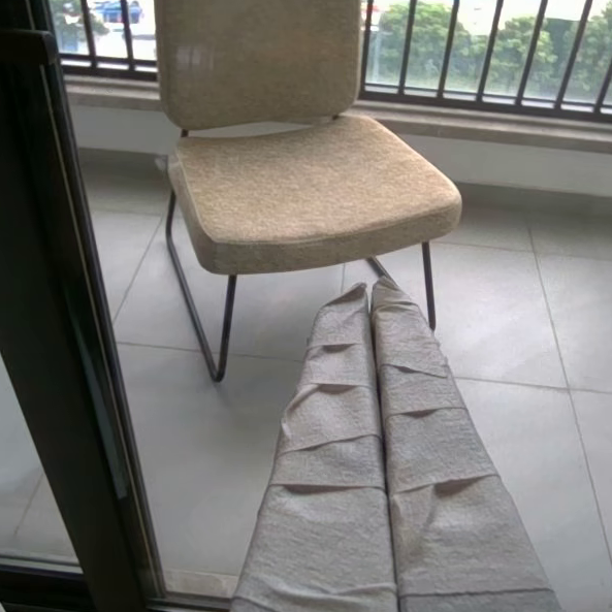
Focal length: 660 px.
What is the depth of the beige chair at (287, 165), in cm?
159.1
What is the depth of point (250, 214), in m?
1.398
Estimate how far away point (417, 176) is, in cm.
152.9
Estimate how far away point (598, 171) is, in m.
2.085
